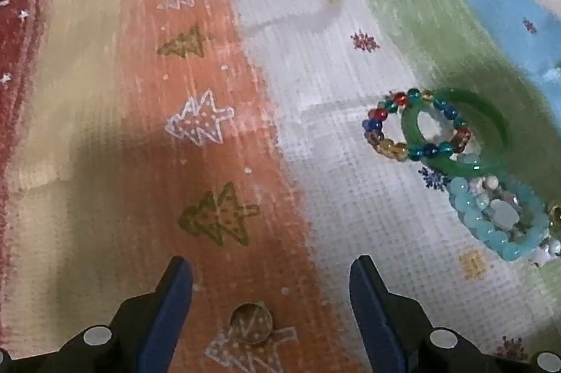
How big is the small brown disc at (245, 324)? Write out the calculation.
Real size ≈ 2.1 cm
Edge pixels: (229, 324), (273, 324)
Size in the image = 273 - 229 = 44 px
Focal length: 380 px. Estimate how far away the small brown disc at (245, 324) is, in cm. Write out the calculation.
Depth = focal length * real size / size in the image = 380 * 2.1 / 44 = 18.1 cm
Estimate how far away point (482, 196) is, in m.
0.208
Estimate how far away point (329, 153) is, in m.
0.224
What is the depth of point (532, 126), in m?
0.237
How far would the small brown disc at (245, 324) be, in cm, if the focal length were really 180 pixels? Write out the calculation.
Depth = focal length * real size / size in the image = 180 * 2.1 / 44 = 8.6 cm
